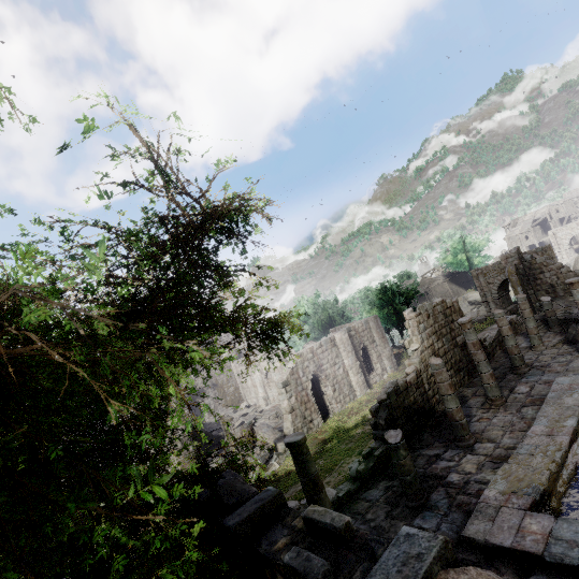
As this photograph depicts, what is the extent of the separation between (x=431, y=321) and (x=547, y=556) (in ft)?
39.3

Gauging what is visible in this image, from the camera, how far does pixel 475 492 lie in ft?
32.5

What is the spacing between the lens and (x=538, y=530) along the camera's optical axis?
7466 mm

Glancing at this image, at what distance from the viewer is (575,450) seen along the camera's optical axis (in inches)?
412

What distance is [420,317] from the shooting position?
1749 centimetres

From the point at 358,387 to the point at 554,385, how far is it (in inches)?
673

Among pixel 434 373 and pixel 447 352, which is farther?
pixel 447 352

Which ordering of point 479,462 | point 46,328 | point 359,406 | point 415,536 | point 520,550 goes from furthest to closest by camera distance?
point 359,406, point 479,462, point 520,550, point 415,536, point 46,328

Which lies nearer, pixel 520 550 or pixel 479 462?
pixel 520 550

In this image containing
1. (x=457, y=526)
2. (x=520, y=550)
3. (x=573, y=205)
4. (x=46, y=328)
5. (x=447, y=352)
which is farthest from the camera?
(x=573, y=205)

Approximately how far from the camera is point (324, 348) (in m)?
28.9

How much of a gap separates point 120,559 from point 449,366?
61.7 ft

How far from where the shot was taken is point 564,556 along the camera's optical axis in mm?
6607

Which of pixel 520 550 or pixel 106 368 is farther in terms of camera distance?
pixel 520 550

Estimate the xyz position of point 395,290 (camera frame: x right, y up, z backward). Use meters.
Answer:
(11.66, -0.22, -36.86)

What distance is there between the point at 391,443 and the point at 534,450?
4.40 meters

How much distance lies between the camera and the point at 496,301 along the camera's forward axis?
37547 millimetres

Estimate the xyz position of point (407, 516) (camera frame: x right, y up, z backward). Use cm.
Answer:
(362, -691, -1012)

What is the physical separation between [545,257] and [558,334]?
26.1ft

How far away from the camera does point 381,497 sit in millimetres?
11479

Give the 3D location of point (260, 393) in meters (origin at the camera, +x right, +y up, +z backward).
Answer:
(-3.31, -12.51, -40.77)

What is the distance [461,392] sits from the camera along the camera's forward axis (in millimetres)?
17129

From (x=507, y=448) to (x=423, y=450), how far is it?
9.88ft
